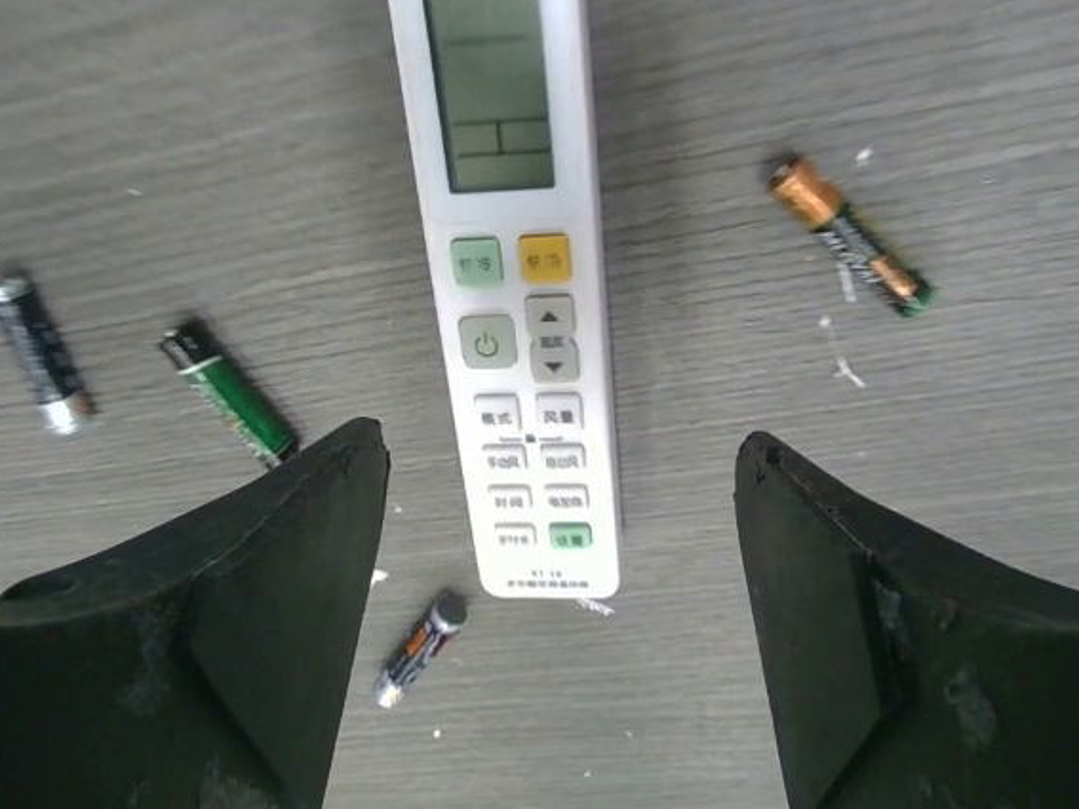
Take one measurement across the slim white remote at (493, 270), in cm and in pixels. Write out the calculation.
Actual span ~ 3.6 cm
Opposite edges: (432, 277), (603, 260)
Apparent span = sqrt((603 - 432)**2 + (277 - 260)**2) = 172 px
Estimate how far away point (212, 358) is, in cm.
20.4
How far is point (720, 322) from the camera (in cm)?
19.1
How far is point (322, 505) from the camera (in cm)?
11.2
